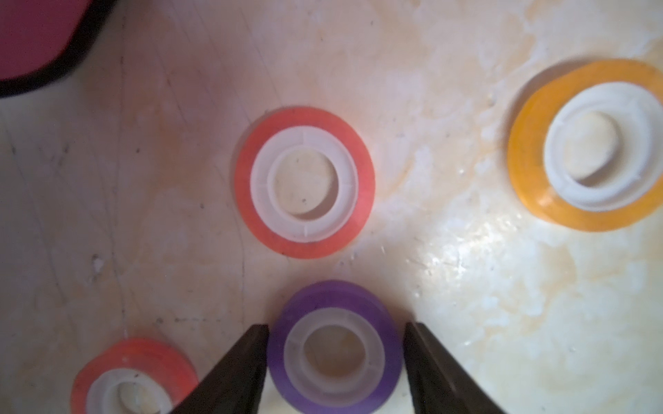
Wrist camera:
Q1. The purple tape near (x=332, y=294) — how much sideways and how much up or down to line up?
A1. Left: 0.0 centimetres, up: 1.9 centimetres

